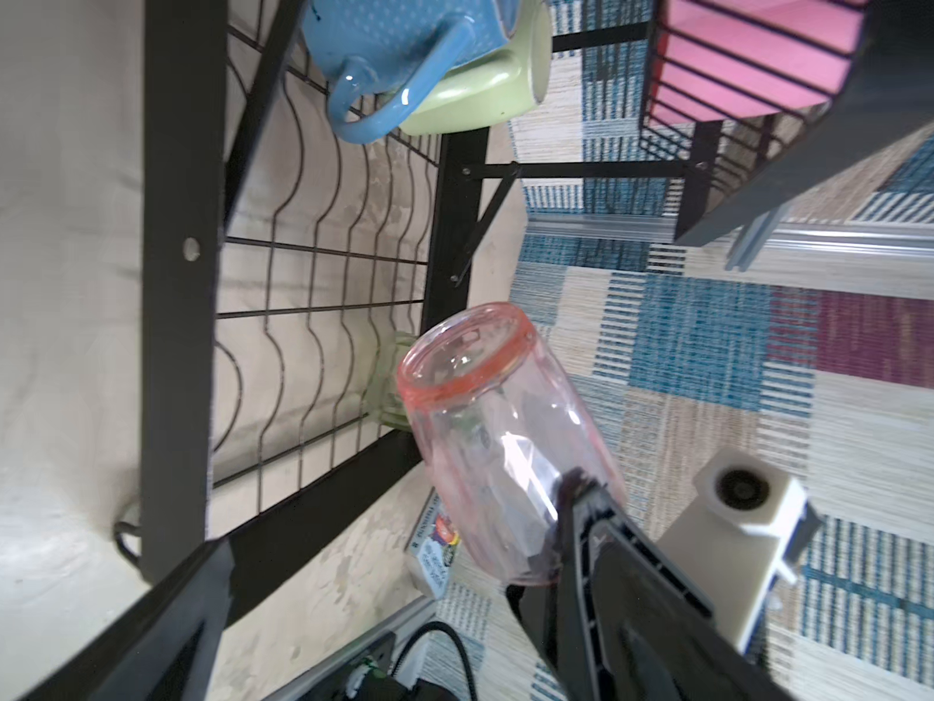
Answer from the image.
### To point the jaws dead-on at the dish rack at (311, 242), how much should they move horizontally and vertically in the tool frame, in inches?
left 2.6 in and up 1.0 in

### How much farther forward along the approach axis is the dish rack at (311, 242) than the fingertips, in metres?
0.192 m

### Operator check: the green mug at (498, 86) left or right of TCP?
right

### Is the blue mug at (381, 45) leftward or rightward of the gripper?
left

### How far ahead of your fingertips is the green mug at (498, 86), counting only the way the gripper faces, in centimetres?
23.0 cm

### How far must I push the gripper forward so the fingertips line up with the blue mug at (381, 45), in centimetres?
18.5 cm

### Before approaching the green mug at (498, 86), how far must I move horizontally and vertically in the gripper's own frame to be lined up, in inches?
right 2.1 in and up 4.4 in

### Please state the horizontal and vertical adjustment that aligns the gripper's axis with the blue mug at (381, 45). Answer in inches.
left 0.7 in and up 4.9 in

